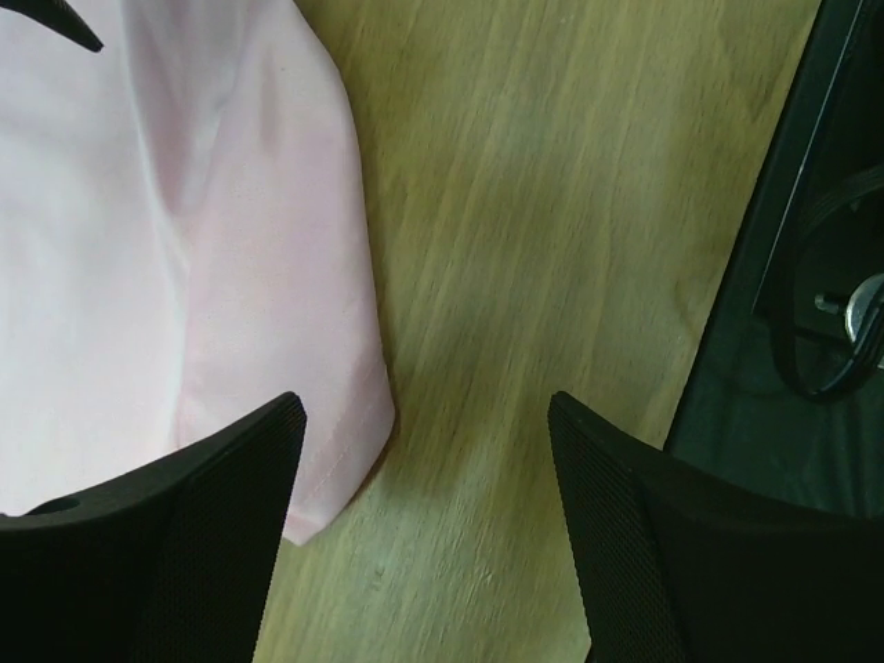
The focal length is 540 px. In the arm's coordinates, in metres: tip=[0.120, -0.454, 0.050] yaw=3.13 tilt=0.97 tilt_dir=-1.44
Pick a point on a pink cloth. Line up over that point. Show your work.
Pink cloth: pixel (185, 265)
Going straight down, the gripper lands at: (450, 393)
Gap right in the picture ≈ -0.100 m
Gap up in the picture ≈ 0.047 m
Picture right, in the arm's axes = (cos(yaw), sin(yaw)) = (cos(3.13), sin(3.13)) = (-1.000, 0.012)
Picture up, in the arm's axes = (-sin(yaw), cos(yaw)) = (-0.012, -1.000)
Move = gap right × picture right + gap up × picture up = -0.100 × (-1.000, 0.012) + 0.047 × (-0.012, -1.000) = (0.099, -0.048) m
Goal = tip + move = (0.120, -0.454) + (0.099, -0.048) = (0.219, -0.502) m
Length of the move = √(0.099² + (-0.048)²) = 0.110 m
Lined up before the move (within 0.02 m)? 0.110 ≥ 0.02, so no
